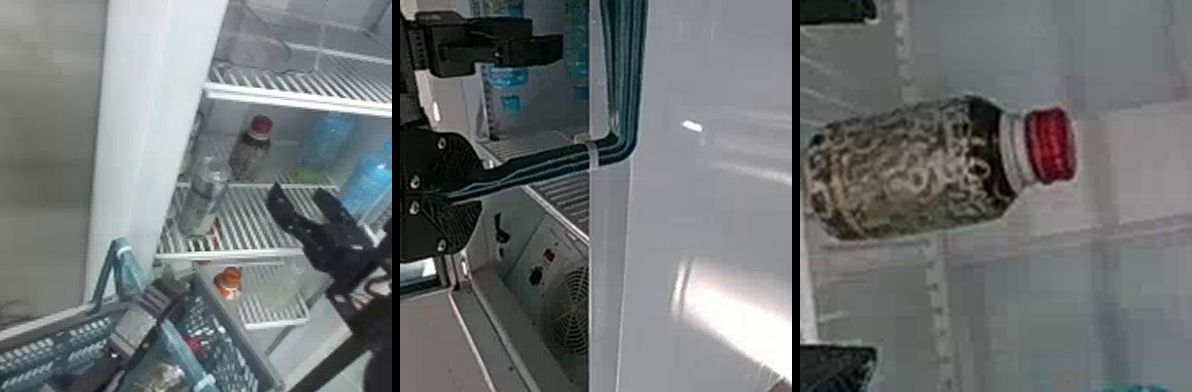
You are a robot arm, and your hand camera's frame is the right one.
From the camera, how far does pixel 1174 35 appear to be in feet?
1.449

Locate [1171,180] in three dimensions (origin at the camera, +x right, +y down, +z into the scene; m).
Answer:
(0.125, -0.011, 0.420)

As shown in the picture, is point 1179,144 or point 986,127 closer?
point 986,127

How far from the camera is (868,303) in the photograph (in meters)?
0.392

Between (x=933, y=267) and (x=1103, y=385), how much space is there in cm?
15.4

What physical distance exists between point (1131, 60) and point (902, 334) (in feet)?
0.840

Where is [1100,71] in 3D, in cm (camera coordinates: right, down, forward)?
(8.1, -9.5, 45.6)

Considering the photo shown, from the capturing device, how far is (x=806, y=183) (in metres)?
0.314

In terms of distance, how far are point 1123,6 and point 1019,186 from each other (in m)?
0.221

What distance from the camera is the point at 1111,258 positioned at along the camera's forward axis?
17.70 inches

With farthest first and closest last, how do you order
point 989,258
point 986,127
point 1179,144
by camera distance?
point 989,258, point 1179,144, point 986,127

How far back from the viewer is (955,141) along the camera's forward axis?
292 millimetres

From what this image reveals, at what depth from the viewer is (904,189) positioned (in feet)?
0.981

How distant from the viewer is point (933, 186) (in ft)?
0.971

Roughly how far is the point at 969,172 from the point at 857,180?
0.055 metres

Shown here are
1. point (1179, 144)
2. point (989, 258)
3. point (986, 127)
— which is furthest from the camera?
point (989, 258)

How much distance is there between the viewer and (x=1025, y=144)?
0.974ft

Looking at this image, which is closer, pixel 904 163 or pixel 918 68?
pixel 904 163

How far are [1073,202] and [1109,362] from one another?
0.123 meters

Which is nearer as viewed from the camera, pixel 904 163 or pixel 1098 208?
pixel 904 163

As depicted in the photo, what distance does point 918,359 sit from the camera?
434 mm

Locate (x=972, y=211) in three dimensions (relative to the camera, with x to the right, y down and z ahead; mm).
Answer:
(-10, 7, 302)

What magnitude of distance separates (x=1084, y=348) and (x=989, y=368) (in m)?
0.075
